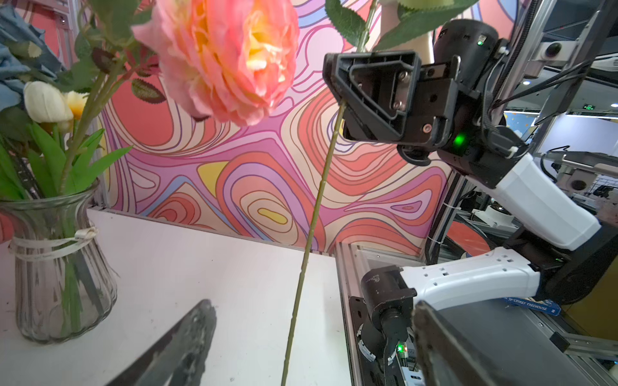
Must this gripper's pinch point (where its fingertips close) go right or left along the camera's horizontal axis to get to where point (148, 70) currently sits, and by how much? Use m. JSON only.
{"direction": "left", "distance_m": 0.124}

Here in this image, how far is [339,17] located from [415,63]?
7.1cm

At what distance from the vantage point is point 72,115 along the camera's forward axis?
0.269 metres

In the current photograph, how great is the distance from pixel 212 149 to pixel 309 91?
29.8cm

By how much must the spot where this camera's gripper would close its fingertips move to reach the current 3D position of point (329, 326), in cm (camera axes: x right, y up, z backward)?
(3.8, -20.1, -32.9)

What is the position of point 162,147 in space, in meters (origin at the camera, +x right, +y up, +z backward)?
(-0.412, 0.109, -0.600)

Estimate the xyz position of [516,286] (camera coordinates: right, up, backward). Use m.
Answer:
(0.314, -0.139, -0.328)

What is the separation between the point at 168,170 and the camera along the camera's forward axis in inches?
24.44

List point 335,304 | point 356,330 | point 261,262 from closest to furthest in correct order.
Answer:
point 356,330, point 335,304, point 261,262

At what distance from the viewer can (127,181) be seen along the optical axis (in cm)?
64.1

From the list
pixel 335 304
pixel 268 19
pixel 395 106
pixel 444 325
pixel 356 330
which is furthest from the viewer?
pixel 335 304

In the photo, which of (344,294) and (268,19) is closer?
(268,19)

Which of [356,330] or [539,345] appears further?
[539,345]

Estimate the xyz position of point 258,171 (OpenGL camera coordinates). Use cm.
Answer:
(-14.7, 4.9, -61.1)

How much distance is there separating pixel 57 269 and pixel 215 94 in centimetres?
36.7

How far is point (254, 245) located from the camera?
58.4 cm

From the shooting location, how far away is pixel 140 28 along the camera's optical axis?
94mm

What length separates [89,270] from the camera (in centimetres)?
30.8

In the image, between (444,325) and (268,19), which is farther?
(268,19)

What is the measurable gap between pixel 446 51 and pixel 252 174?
50.3 centimetres

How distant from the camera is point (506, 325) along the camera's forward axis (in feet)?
1.696

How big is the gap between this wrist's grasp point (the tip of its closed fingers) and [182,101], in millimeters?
112

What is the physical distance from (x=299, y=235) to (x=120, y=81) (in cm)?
56.2

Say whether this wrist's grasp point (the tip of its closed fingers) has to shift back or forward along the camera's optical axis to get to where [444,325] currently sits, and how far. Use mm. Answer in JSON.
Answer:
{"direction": "back", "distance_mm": 18}

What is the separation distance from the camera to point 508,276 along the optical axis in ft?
1.065

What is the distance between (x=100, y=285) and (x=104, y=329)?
0.223 ft

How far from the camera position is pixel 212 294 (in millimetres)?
429
